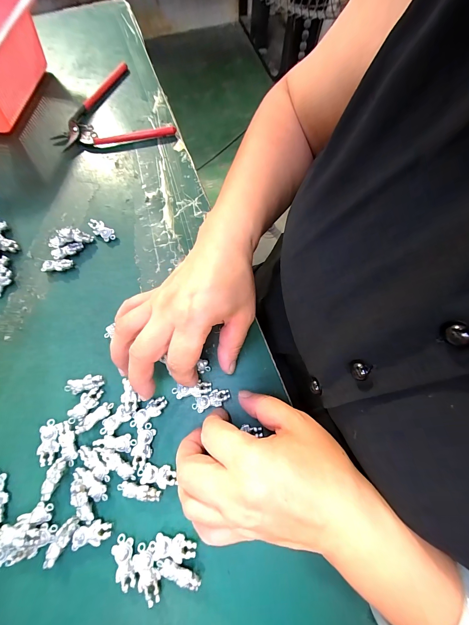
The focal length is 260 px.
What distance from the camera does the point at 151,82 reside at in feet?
1.18

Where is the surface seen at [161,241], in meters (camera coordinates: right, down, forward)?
(-0.078, -0.075, 0.277)

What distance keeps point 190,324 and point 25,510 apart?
7.58 inches

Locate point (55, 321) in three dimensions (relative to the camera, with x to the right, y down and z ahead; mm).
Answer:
(-173, 9, 252)

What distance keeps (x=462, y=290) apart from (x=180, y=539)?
236mm

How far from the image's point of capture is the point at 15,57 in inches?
11.83

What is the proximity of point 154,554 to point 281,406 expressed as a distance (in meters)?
0.14

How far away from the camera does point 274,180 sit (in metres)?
0.24

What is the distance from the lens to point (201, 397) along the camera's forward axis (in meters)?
0.22

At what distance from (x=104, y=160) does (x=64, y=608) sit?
16.51 inches

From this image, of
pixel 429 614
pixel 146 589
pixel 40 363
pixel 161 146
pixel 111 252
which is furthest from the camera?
pixel 161 146

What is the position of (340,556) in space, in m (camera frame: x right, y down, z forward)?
(0.060, 0.137, 0.146)

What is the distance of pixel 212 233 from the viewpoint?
0.21 metres

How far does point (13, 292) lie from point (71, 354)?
9.4 centimetres

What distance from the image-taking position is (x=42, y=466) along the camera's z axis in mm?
205

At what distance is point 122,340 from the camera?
196mm

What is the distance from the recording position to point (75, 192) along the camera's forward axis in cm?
30.1

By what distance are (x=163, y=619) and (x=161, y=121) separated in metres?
0.49

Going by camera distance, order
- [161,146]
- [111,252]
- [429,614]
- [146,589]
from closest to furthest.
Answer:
[429,614] → [146,589] → [111,252] → [161,146]

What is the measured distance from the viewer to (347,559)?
145 millimetres

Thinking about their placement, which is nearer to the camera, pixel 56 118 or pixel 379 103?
pixel 379 103

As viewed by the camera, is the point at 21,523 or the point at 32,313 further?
the point at 32,313

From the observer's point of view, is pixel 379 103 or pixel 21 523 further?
pixel 21 523
